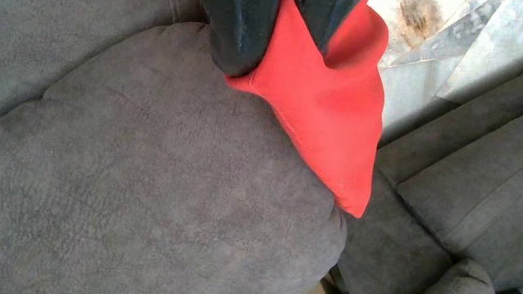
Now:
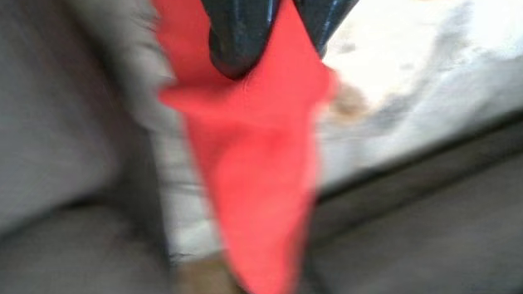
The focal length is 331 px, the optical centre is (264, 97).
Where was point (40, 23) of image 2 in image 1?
out of view
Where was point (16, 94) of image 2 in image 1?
out of view
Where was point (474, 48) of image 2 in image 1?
out of view
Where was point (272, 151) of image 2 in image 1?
moved
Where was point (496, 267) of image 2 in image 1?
out of view
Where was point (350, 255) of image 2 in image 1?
[445, 185]
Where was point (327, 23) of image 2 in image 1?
on the gripper
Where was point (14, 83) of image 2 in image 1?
out of view
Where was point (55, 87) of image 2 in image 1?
out of view
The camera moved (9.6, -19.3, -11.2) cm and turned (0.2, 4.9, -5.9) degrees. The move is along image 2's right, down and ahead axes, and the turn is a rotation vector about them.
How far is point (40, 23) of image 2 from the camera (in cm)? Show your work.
In image 1: out of view, so can't triangulate
Depth ≈ 31.8 cm
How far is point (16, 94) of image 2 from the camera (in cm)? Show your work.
In image 1: out of view, so can't triangulate
Depth ≈ 29.4 cm
